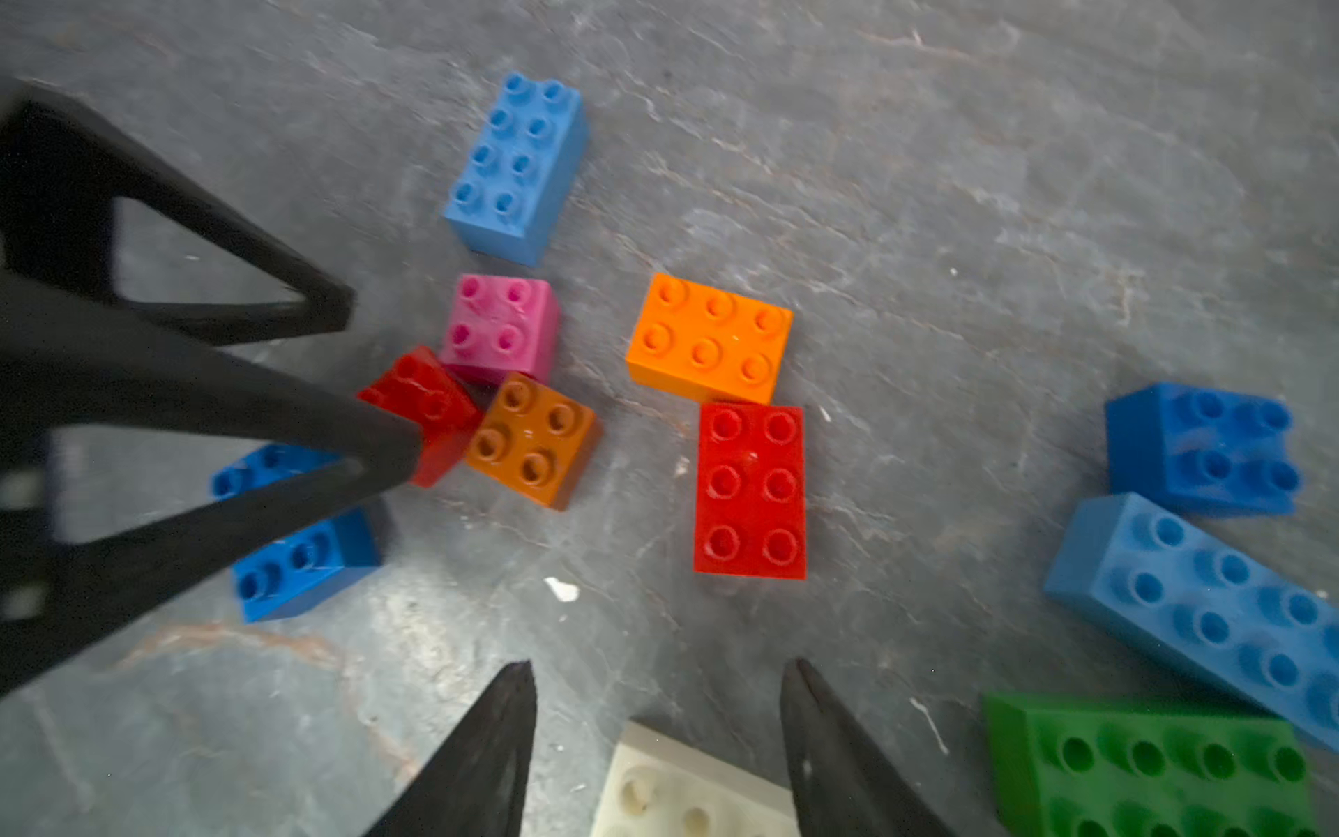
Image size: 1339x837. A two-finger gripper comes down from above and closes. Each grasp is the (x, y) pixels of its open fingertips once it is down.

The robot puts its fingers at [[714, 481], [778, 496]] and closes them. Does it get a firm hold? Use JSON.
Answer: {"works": false, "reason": "too_narrow"}

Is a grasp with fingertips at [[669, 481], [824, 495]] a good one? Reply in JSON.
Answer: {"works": true}

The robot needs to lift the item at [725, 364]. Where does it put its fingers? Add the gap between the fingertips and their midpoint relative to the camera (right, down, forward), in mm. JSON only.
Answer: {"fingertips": [[645, 425], [824, 423]], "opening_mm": 60, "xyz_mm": [26, 2, 158]}

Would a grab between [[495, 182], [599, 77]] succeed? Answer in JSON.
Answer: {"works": false, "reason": "finger_hits_object"}

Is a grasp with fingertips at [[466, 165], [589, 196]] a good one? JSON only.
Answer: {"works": true}

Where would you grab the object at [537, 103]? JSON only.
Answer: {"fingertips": [[469, 144], [600, 188]]}

